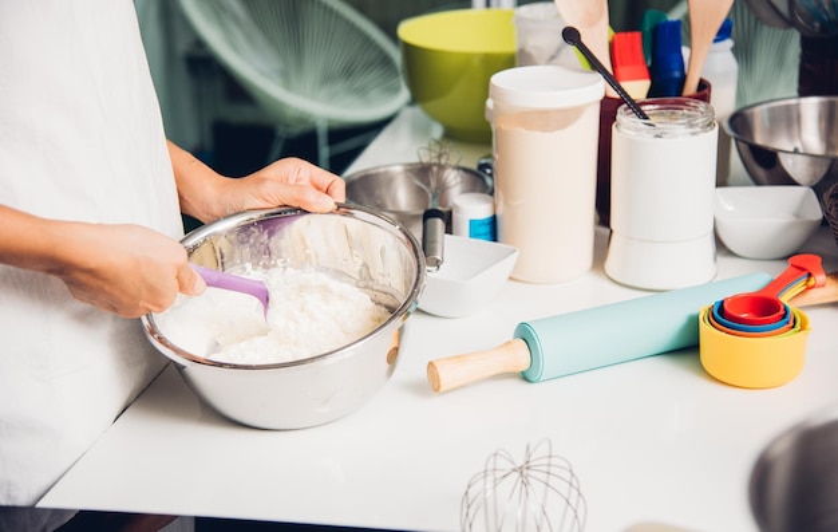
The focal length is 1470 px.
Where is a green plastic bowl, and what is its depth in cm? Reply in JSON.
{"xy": [457, 64], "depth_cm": 176.2}
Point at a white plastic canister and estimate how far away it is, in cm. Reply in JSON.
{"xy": [546, 168], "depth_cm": 138.2}
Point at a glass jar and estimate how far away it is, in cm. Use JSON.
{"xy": [663, 194], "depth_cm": 136.8}
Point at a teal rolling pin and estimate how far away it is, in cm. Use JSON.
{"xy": [593, 335], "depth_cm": 126.0}
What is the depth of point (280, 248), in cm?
135.4
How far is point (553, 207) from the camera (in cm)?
140.1
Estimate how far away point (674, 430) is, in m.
1.187
